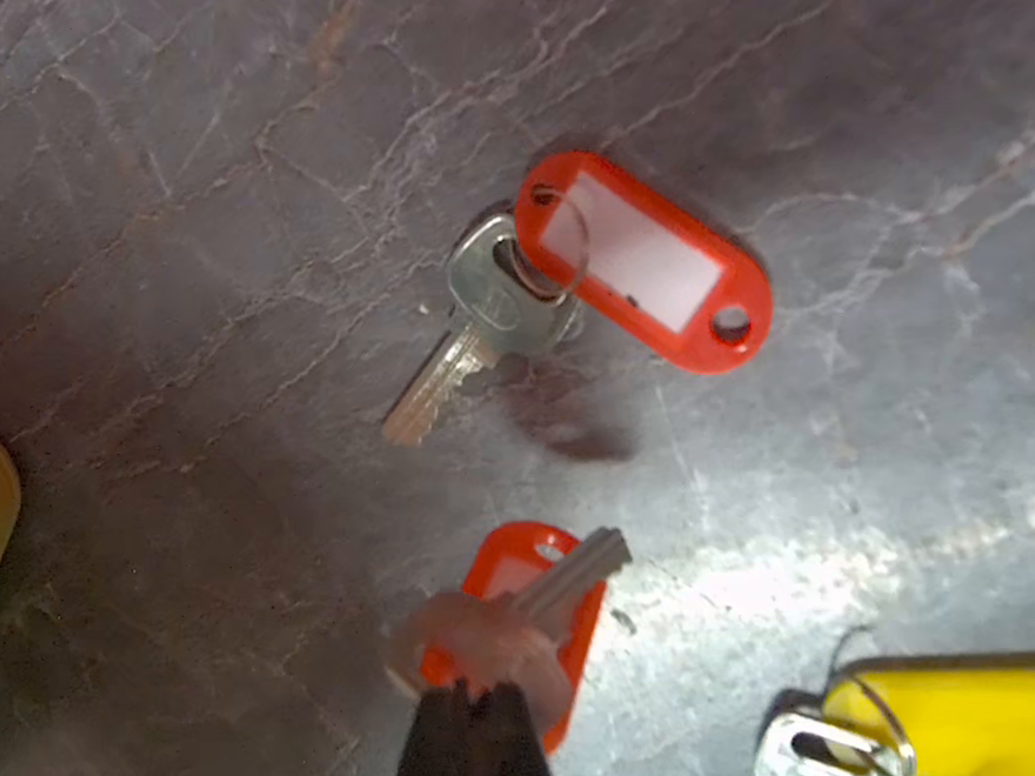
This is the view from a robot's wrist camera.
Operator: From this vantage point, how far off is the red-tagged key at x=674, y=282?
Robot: 0.139 metres
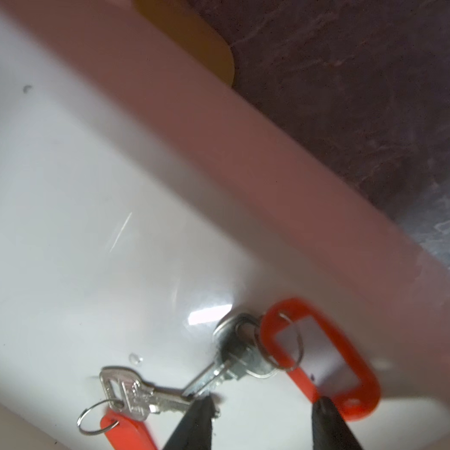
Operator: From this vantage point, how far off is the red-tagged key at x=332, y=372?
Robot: 0.091 metres
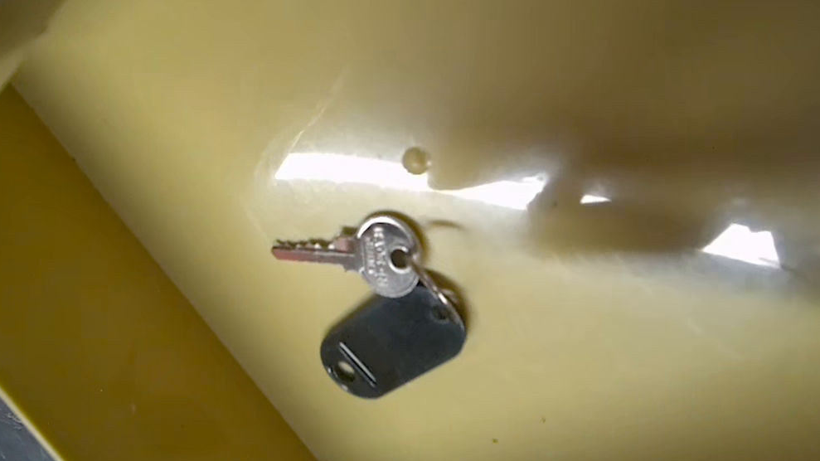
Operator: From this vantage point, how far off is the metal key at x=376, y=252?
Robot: 0.134 metres
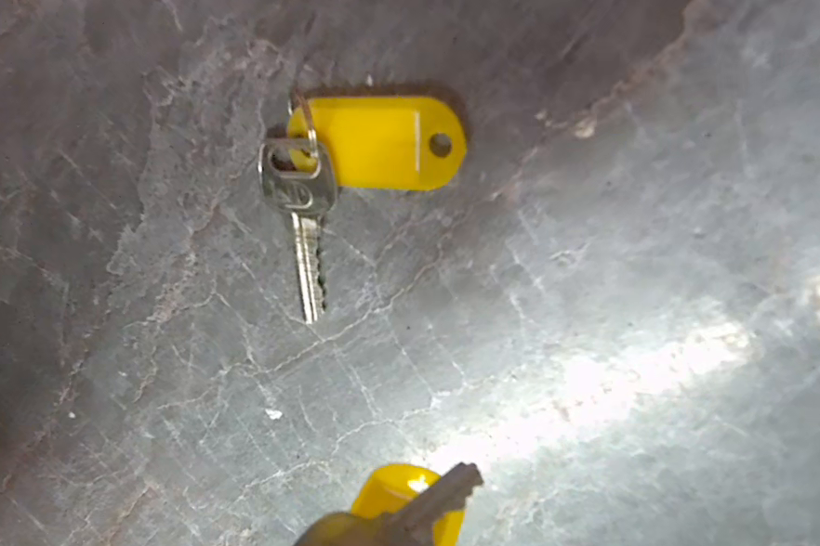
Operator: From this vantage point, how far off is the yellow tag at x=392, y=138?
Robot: 0.161 metres
